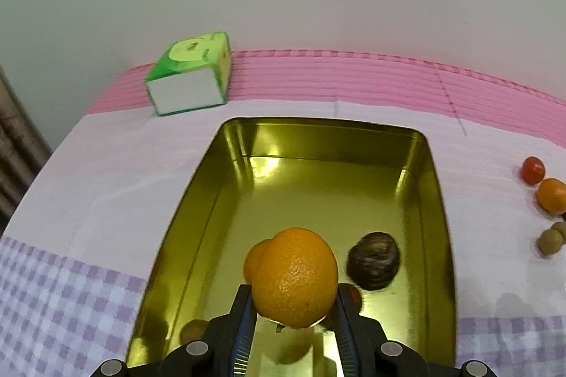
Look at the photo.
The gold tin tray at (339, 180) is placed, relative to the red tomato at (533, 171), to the left in this shot.
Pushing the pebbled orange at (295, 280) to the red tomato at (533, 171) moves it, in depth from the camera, farther
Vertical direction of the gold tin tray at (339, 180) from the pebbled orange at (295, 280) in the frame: up
